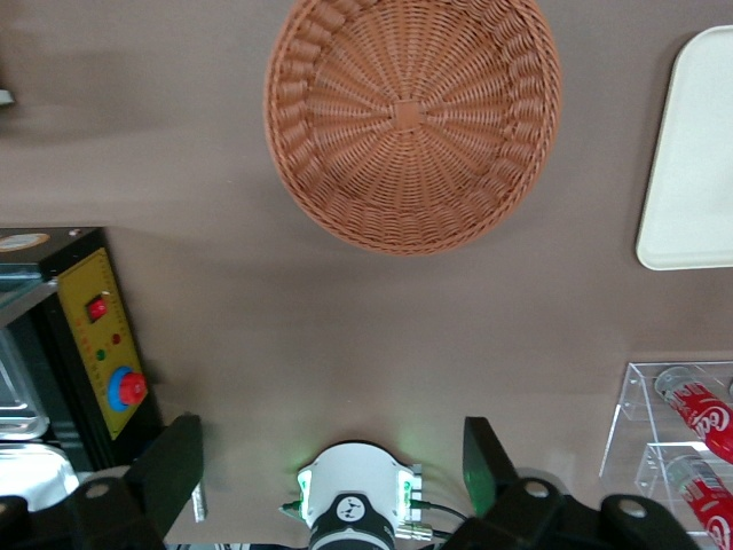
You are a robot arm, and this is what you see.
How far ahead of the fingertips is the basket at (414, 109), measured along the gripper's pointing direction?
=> 348 mm.
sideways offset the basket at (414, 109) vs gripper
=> That's 62 mm right.
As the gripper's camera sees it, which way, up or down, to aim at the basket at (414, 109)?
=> Up, as the camera sees it.
